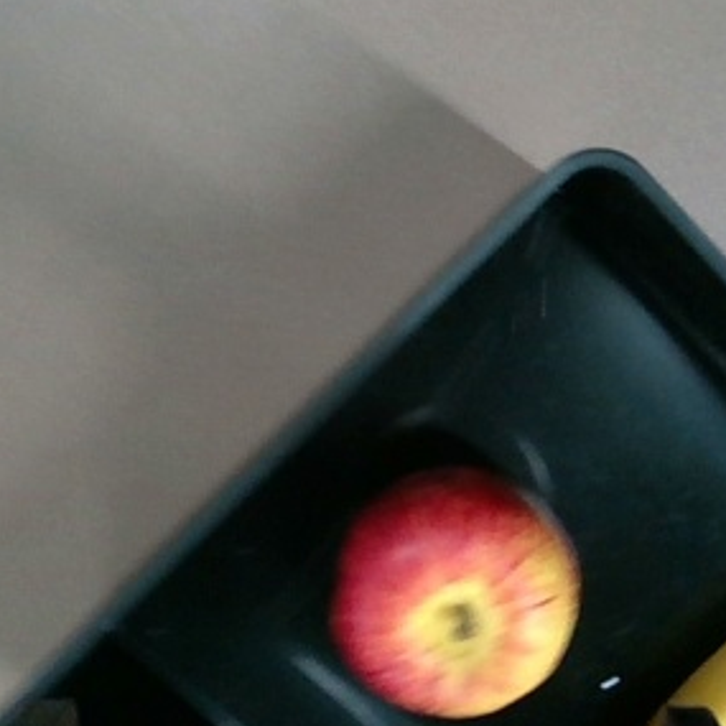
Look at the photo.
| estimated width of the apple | 7 cm |
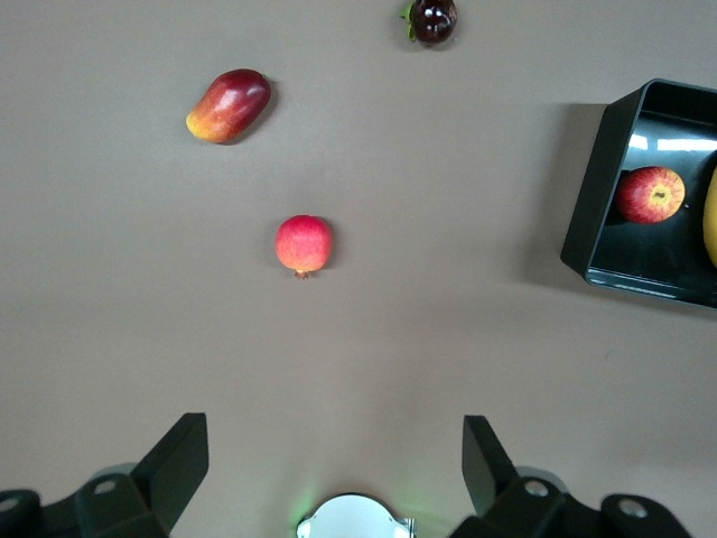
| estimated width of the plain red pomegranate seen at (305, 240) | 8 cm |
